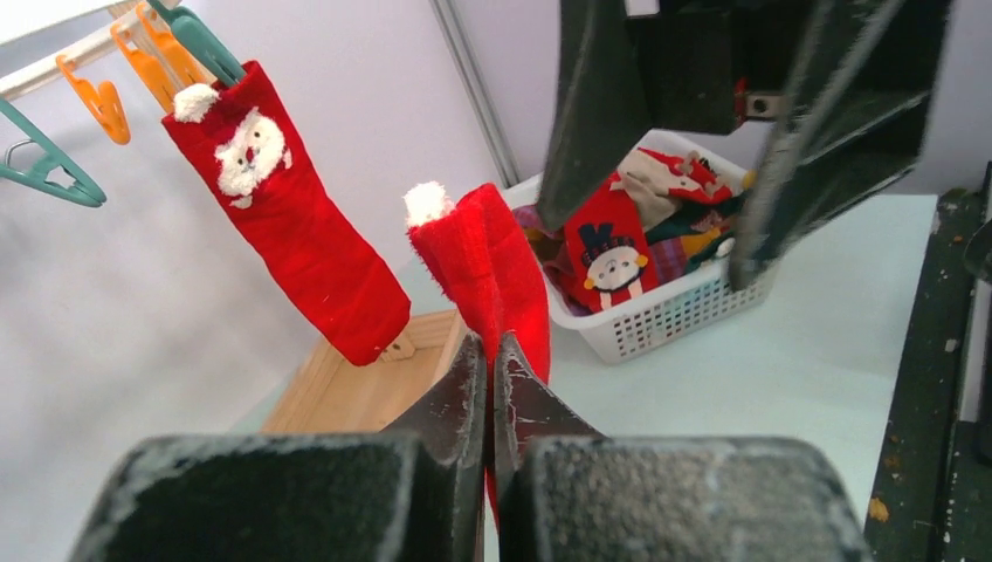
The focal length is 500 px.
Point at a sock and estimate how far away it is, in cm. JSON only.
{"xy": [228, 125], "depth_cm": 29.7}
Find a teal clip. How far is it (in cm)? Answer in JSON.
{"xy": [84, 192], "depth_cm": 23.0}
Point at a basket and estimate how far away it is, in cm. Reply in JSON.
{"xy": [694, 301], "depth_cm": 49.1}
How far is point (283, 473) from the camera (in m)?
0.033
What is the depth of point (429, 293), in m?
0.802
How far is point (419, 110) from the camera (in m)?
0.873
